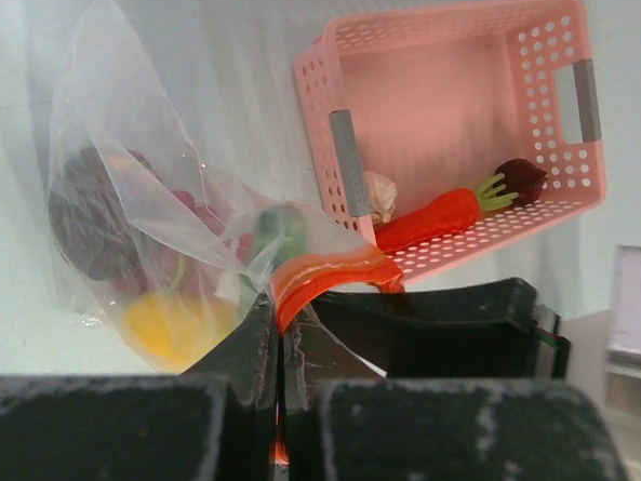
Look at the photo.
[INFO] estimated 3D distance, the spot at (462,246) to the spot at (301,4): 25.8 cm
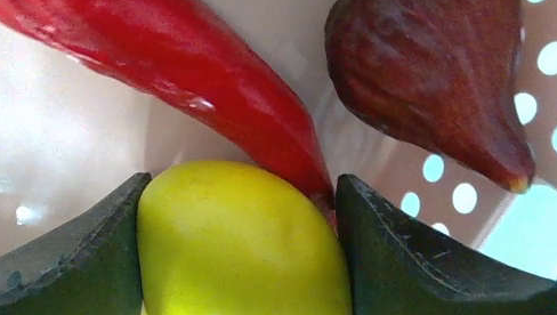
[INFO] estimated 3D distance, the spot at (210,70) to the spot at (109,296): 5.5 cm
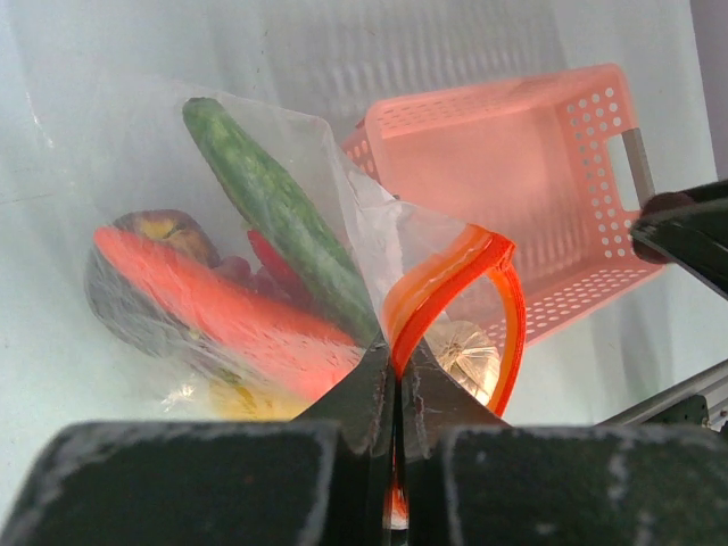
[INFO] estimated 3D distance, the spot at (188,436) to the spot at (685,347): 72.4 cm
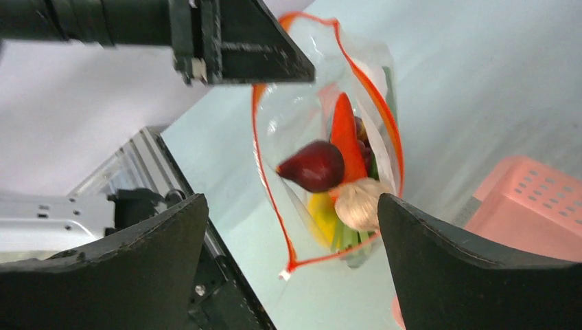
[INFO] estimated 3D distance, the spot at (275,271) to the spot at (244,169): 18.3 cm
